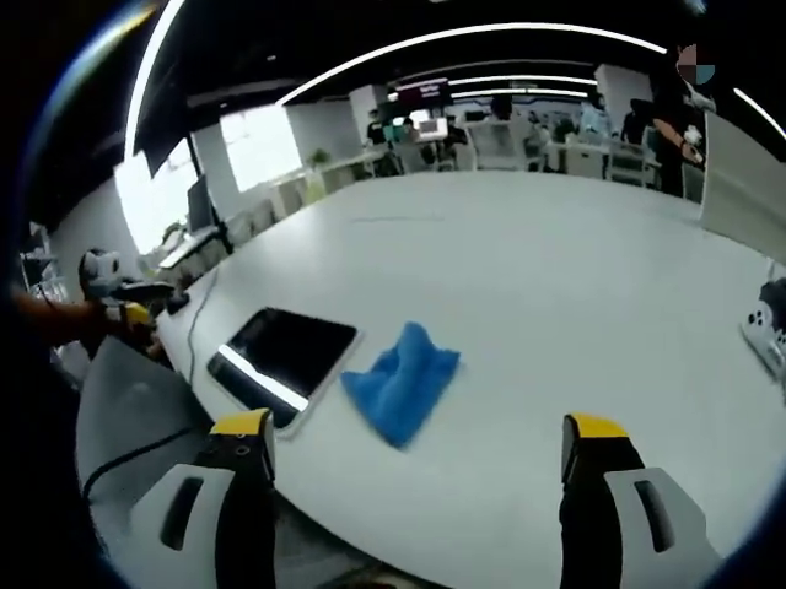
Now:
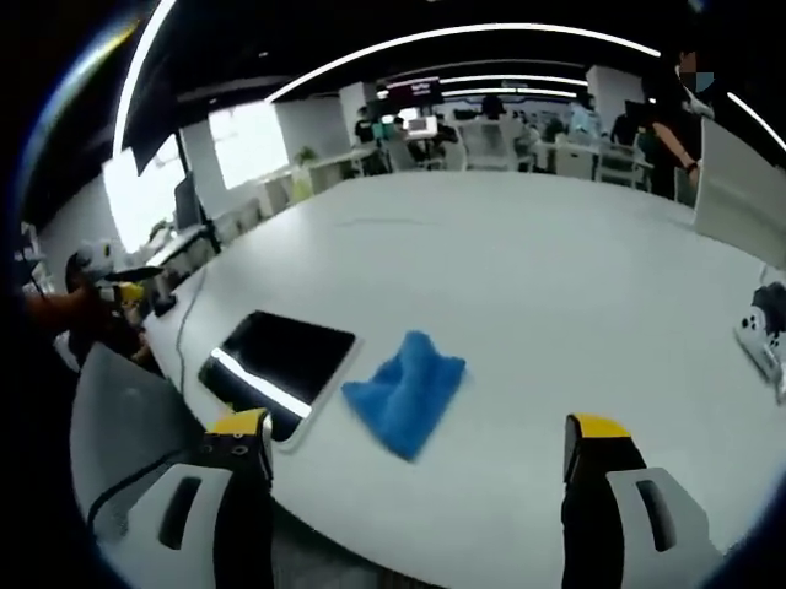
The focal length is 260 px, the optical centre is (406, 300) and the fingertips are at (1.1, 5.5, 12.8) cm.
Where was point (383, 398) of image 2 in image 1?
[379, 387]
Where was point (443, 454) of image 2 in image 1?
[437, 445]
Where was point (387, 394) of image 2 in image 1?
[383, 383]
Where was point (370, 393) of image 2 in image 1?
[367, 382]
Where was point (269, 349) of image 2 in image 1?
[275, 343]
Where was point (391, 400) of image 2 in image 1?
[386, 389]
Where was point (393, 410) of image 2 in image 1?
[388, 399]
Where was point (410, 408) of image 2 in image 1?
[405, 397]
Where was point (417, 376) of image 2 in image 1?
[413, 367]
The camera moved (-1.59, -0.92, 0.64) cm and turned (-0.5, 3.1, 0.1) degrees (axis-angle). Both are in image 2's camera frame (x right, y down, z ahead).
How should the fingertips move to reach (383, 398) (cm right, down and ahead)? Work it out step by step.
In image 1: (379, 387)
Lens distortion: small
Without the rotation = (379, 387) rotated by (0.5, -3.1, -0.1) degrees = (365, 385)
Shift in x = 365 - 383 = -18 px
Pixels from centre = 365 - 406 = -41 px
Depth = (focal length · move right - pixels from centre · move ahead) / shift = (260 · (-1.59) - (-41) · 0.64) / (-18) = (-413.4 - (-26.24)) / (-18) = -387.16 / (-18) = 21.5 cm
Right of the camera ≈ -2.0 cm
Down from the camera ≈ 8.6 cm
From the fingertips = (right, down, depth) - fingertips = (-2.0, 8.6, 21.5) - (1.1, 5.5, 12.8) = (-3.1, 3.1, 8.7) cm
If I closed now, would that point be between the fingertips? no
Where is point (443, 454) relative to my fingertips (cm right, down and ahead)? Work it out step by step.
In image 1: (437, 445)
Lens distortion: too large to triangulate
Depth by eye ≈ 18.1 cm
Right of the camera ≈ 3.0 cm
Down from the camera ≈ 12.4 cm
From the fingertips = (right, down, depth) - fingertips = (3.0, 12.4, 18.1) - (1.1, 5.5, 12.8) = (1.9, 6.9, 5.3) cm
If I closed now, would that point be between the fingertips? no
